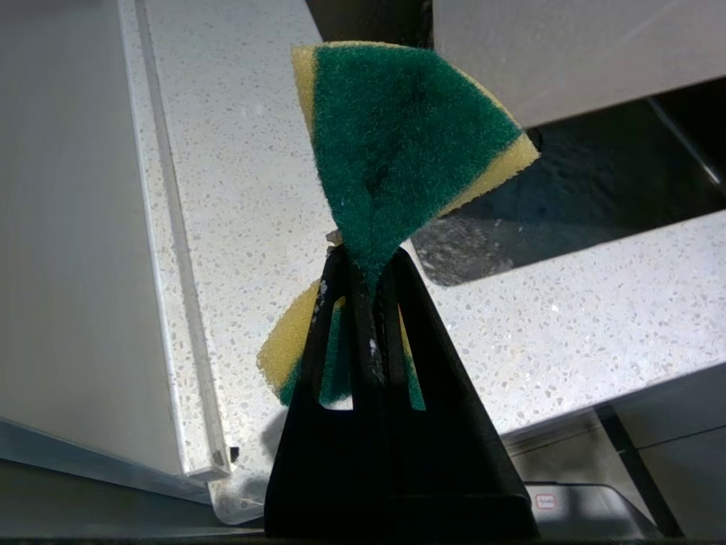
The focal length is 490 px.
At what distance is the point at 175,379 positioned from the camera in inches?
11.51

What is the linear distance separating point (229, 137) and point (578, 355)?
30.6 cm

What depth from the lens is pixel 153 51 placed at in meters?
0.447

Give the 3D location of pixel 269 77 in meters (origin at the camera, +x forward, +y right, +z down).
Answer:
(0.436, -0.085, -0.174)

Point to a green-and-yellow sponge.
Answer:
(400, 144)

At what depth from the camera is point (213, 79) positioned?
1.423 feet

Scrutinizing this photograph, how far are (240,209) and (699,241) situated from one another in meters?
0.327

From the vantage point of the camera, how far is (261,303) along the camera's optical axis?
0.327 metres

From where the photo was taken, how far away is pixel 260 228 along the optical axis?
0.357 meters

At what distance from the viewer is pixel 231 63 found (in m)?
0.444

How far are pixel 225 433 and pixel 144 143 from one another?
0.213m

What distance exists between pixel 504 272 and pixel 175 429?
238mm

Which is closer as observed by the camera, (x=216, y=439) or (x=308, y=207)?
(x=216, y=439)

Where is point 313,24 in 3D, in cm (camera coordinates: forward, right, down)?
(48.0, -5.0, -24.2)

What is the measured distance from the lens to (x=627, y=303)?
0.337m

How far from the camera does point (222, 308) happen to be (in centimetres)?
32.6
